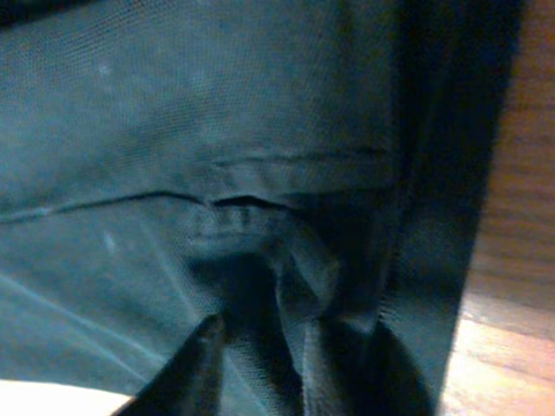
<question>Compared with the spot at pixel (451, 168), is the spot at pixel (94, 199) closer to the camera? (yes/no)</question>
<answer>No.</answer>
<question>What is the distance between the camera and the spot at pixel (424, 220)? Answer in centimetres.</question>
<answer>~8.4 centimetres.</answer>
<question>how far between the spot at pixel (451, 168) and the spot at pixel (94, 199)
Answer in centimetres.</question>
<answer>~9.3 centimetres.</answer>
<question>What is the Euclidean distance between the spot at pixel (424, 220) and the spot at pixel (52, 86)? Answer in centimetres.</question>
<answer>~9.5 centimetres.</answer>
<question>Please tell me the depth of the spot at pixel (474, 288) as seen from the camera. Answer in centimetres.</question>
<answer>~8.9 centimetres.</answer>
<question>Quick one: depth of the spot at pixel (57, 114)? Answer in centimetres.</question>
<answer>~9.4 centimetres.</answer>
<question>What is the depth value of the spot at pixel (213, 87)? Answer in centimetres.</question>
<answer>~8.2 centimetres.</answer>
